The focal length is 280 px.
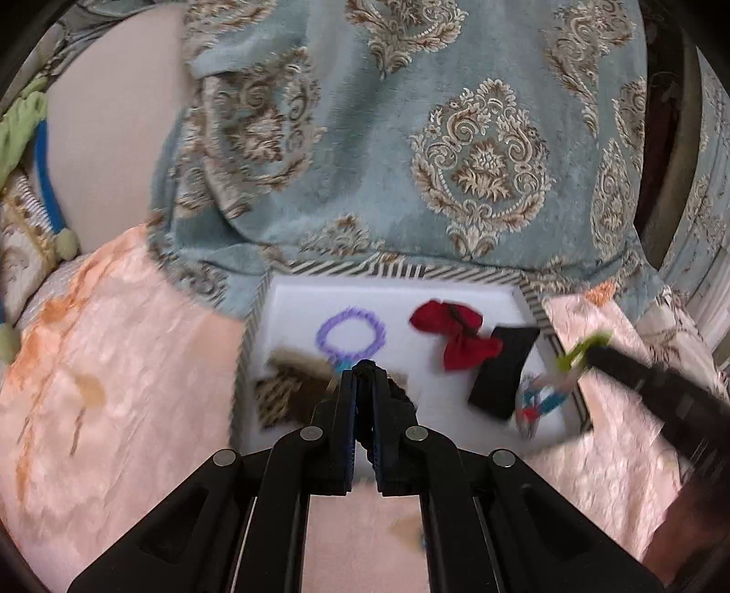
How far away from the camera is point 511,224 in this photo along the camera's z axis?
0.350 metres

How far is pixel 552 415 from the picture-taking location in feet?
0.781

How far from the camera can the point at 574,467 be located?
0.194 metres

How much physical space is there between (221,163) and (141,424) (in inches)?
11.57

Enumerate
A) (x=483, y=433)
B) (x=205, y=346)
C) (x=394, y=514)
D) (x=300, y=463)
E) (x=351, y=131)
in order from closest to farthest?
1. (x=300, y=463)
2. (x=394, y=514)
3. (x=483, y=433)
4. (x=205, y=346)
5. (x=351, y=131)

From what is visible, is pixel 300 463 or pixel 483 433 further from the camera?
pixel 483 433

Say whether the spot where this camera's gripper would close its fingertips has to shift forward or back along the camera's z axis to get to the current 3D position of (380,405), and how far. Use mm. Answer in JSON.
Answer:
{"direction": "back", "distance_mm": 37}

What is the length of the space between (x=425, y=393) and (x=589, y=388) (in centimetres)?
23.7

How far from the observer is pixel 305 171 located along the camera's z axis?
31.0 centimetres

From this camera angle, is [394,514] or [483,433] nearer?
[394,514]

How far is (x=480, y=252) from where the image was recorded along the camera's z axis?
358mm

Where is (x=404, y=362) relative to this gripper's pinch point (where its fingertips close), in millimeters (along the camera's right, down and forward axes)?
(39, 21, 142)

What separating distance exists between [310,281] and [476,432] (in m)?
0.242

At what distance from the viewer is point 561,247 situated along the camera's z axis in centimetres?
35.4

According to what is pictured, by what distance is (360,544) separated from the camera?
151mm

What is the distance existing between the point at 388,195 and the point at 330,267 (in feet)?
0.386

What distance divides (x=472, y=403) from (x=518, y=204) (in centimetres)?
28.1

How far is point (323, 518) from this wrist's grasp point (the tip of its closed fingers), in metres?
0.132

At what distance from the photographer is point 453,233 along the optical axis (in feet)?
1.140

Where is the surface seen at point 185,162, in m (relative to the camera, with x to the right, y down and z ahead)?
(-0.229, -0.184, 0.268)

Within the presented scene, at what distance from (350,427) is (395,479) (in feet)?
0.075

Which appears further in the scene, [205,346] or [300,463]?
[205,346]

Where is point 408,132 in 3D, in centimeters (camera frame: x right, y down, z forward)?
(5.4, -21.7, 30.1)

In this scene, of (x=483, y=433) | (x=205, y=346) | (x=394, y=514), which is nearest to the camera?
(x=394, y=514)

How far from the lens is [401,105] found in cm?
28.5

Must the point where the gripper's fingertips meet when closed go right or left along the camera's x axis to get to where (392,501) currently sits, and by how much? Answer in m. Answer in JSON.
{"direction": "right", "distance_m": 0.021}

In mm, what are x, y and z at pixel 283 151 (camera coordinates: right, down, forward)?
(-106, -200, 312)
